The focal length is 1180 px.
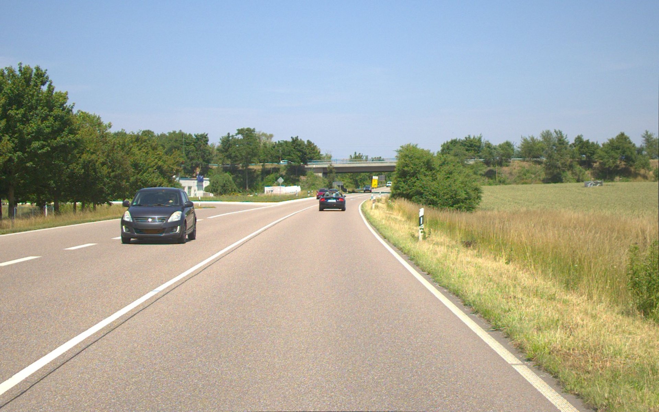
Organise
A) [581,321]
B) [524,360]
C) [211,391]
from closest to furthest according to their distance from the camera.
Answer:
1. [211,391]
2. [524,360]
3. [581,321]

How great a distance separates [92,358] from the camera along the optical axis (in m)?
10.4

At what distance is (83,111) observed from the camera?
193 feet

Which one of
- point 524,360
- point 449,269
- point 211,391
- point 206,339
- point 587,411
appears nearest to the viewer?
point 587,411

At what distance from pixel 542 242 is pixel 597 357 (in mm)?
13043

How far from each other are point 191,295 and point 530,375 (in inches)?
295

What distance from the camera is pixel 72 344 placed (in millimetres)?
11129

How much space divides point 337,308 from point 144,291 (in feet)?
11.4

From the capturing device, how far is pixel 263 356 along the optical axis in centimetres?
1054

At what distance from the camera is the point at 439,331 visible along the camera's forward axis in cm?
1242

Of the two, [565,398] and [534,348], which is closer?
[565,398]

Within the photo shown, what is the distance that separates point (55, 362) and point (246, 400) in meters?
2.44

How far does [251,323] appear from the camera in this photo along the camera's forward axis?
42.4ft

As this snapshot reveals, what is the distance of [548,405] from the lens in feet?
27.2

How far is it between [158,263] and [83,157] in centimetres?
3758

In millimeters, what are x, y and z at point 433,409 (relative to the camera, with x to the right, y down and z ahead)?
(730, 1420, 8088)

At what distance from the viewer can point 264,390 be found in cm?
882

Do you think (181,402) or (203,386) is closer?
(181,402)

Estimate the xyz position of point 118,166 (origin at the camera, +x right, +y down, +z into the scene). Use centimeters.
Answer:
(-1224, -207, 6889)

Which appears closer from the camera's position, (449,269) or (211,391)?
(211,391)

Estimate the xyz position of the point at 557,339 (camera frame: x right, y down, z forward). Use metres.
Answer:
(2.13, 1.26, 10.87)

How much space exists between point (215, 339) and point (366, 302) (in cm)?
414

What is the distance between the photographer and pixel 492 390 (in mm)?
8933
